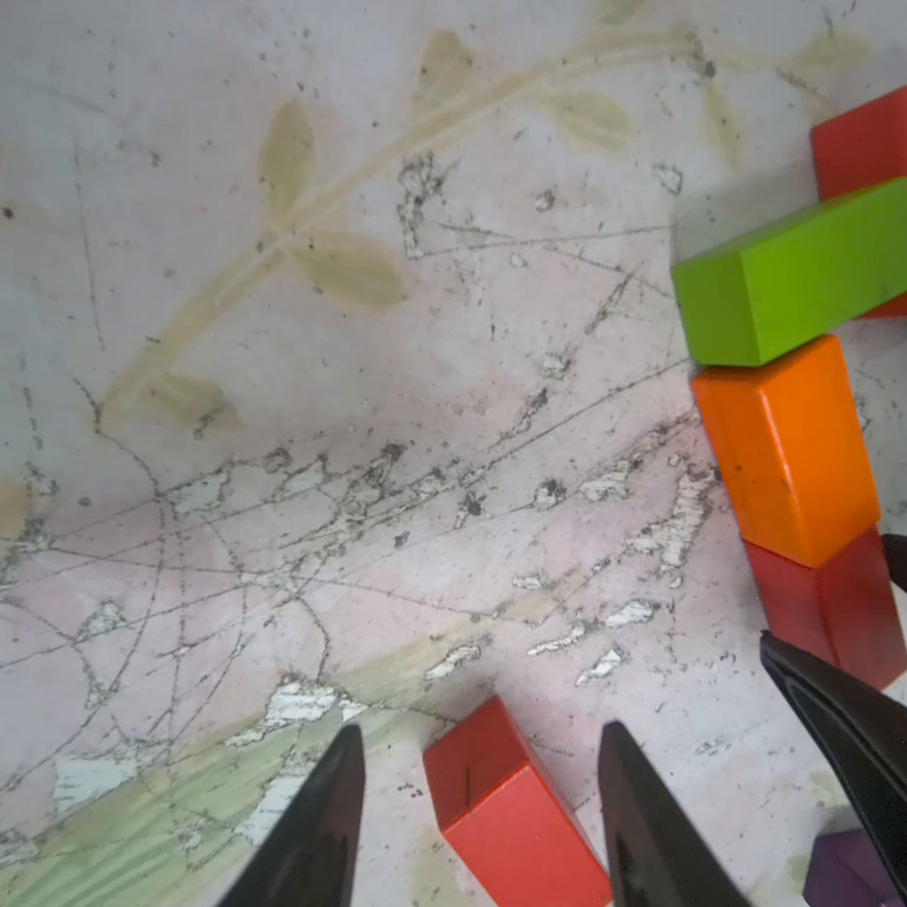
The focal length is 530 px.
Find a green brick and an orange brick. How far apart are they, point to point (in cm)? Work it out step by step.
Green brick: at (814, 268), depth: about 14.2 cm
Orange brick: at (777, 412), depth: about 14.6 cm
Difference across the image: about 3.7 cm
Depth difference = 14.6 - 14.2 = 0.4 cm
Distance = sqrt(difference across the image^2 + depth difference^2) = sqrt(3.7^2 + 0.4^2) = 3.7 cm
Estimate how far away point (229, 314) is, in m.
0.130
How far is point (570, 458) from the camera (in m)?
0.163
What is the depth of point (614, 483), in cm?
17.0
